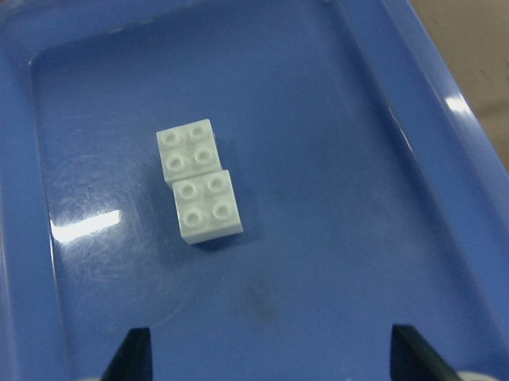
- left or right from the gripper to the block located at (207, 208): Left
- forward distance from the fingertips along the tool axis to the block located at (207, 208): 5 cm
